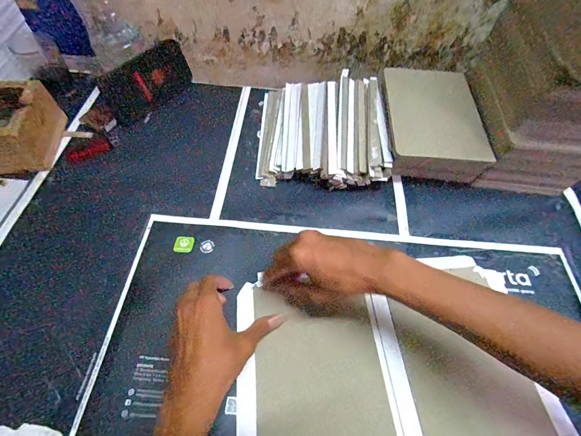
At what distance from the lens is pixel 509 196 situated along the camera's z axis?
1.599ft

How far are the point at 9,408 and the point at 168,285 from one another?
19.2 centimetres

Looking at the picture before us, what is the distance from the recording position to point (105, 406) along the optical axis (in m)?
0.324

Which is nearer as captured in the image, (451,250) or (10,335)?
(10,335)

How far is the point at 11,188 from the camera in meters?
0.479

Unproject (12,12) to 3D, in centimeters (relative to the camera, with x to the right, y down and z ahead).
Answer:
(-51.2, -37.8, 56.5)

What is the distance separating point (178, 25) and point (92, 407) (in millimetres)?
633

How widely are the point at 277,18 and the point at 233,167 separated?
0.316m

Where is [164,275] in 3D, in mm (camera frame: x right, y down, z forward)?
(-166, 75, 406)

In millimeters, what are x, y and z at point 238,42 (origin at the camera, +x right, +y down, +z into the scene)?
(-107, -359, 627)

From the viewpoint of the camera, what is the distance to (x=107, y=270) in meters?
0.413

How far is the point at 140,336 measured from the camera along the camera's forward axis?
1.193 feet

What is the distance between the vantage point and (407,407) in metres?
0.338

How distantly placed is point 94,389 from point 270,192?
1.079 ft

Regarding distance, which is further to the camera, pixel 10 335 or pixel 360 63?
pixel 360 63

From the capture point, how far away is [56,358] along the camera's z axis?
0.346 meters

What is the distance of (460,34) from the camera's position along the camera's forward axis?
609mm

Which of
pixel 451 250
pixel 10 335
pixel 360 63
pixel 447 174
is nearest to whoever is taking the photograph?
pixel 10 335

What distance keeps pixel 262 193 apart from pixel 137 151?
0.235m

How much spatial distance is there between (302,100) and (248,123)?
0.109 meters

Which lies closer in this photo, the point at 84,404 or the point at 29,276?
the point at 84,404

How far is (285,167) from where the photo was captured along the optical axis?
1.599ft

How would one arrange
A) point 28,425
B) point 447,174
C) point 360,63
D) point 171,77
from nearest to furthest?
point 28,425 < point 447,174 < point 171,77 < point 360,63
